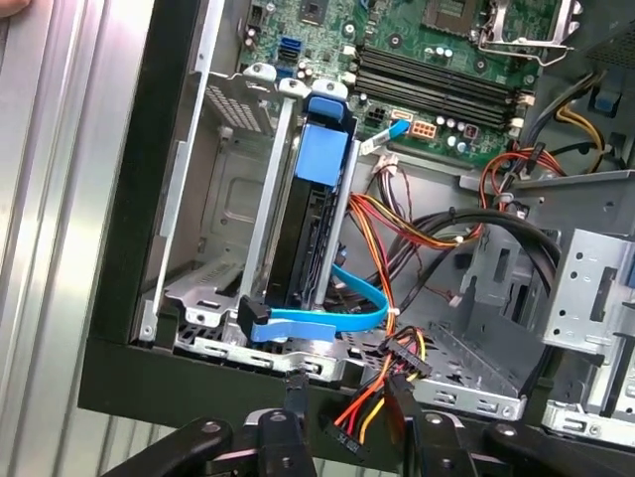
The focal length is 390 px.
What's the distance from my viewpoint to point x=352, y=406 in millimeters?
181
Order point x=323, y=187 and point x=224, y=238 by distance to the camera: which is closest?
point x=323, y=187
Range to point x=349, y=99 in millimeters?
330
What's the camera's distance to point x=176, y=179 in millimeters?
183
